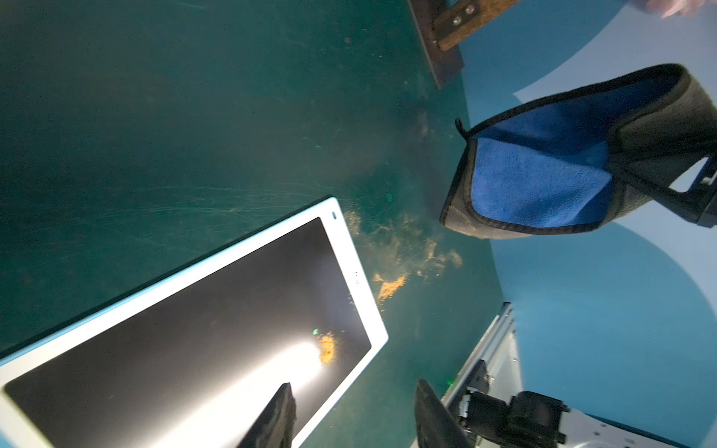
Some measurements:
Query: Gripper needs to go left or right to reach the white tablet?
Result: left
